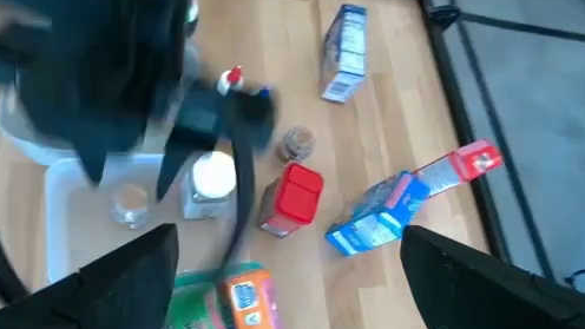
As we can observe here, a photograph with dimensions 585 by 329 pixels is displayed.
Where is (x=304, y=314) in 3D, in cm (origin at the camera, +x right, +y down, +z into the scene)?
(1.4, 18.0, 45.9)

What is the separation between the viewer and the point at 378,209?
1.369ft

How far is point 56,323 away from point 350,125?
1.852 feet

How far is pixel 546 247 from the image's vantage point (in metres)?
1.92

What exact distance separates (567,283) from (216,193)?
6.769ft

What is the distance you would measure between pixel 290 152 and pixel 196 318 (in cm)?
25.3

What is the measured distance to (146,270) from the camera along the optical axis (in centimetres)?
7.9

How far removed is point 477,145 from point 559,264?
5.944ft

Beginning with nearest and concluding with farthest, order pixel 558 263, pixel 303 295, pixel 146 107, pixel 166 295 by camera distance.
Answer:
pixel 166 295, pixel 146 107, pixel 303 295, pixel 558 263

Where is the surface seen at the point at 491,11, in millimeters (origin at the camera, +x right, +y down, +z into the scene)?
(1229, -954, 2527)

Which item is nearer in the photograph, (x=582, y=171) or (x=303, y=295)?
(x=303, y=295)

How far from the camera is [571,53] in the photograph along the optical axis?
8.760ft

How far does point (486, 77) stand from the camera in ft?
7.41

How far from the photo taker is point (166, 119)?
0.18 metres

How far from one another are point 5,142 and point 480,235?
65.8cm

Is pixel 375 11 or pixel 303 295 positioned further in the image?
pixel 375 11

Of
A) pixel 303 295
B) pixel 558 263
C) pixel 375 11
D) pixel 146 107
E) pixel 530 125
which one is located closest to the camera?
pixel 146 107

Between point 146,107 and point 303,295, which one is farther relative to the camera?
point 303,295

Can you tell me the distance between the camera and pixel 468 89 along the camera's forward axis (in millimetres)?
2161

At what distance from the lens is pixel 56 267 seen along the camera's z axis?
14.69 inches

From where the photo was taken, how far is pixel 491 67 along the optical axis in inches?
90.86

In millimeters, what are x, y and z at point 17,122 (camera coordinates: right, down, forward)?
(-285, -44, 372)

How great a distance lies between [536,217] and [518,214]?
10.7 cm
